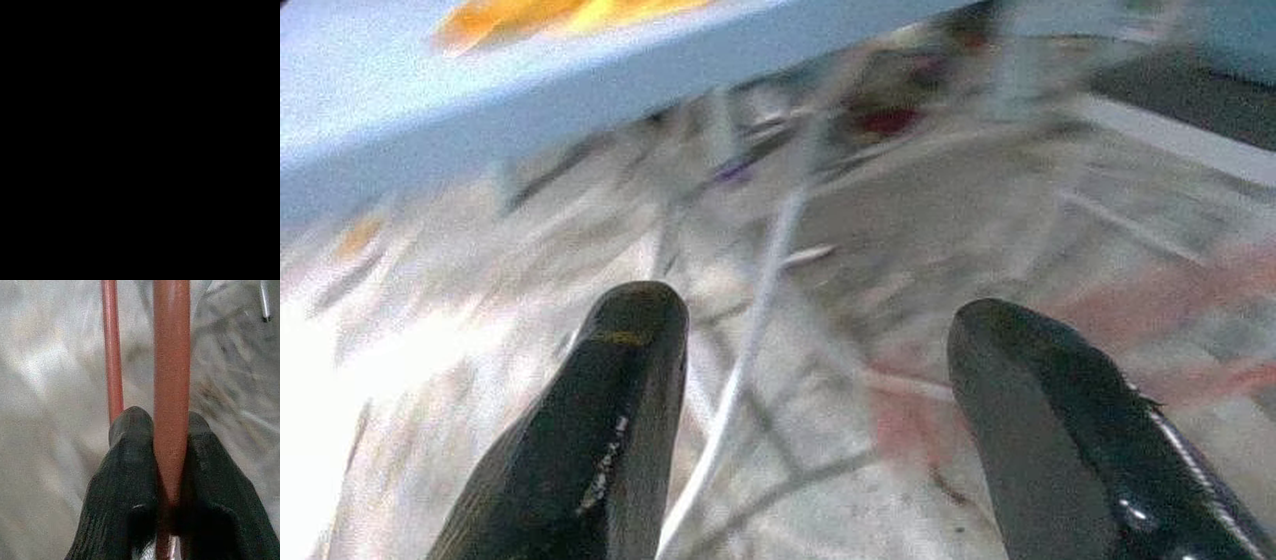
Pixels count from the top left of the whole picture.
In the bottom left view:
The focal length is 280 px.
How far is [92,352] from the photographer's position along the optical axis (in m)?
0.789

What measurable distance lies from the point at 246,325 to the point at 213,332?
174 mm

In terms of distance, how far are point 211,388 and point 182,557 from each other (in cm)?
97.8

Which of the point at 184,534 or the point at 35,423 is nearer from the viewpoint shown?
the point at 184,534

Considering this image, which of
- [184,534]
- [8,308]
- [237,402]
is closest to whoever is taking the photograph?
[184,534]

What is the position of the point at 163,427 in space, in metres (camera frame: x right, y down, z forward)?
(0.006, 0.002, 0.068)

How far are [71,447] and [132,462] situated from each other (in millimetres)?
764

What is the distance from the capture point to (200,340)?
0.953 meters

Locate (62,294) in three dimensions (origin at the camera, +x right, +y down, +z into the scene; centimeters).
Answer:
(-20.9, -33.7, 73.3)

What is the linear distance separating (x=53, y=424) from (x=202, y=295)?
0.653 m

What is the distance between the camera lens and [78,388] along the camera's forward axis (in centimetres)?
78.6

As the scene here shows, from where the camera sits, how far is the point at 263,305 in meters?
1.061

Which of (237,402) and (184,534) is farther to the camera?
(237,402)

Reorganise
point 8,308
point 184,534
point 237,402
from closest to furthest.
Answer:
point 184,534 < point 8,308 < point 237,402

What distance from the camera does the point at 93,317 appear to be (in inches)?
30.58

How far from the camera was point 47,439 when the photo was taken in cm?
76.6

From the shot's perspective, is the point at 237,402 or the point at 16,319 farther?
the point at 237,402

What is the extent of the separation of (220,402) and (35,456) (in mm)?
668

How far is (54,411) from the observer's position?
0.765 metres

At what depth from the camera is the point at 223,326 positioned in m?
0.997

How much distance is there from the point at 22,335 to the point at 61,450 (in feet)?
1.069

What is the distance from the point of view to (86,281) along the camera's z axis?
0.756 metres

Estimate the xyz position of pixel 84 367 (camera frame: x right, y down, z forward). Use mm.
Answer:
(-159, -148, 785)
